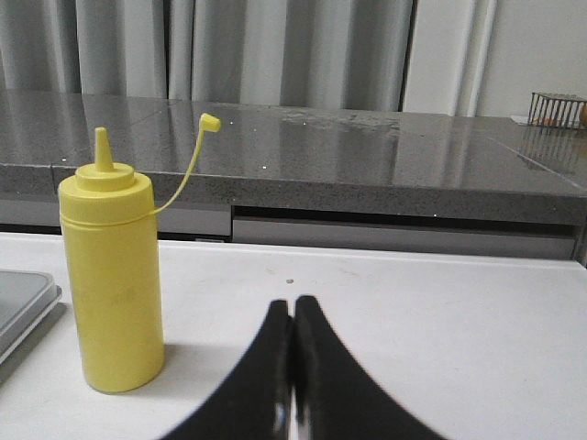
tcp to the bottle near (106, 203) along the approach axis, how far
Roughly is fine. 18 centimetres
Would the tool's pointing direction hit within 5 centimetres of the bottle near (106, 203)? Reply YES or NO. NO
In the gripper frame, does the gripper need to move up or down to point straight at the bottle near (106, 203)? down
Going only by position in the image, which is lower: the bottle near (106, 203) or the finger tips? the finger tips
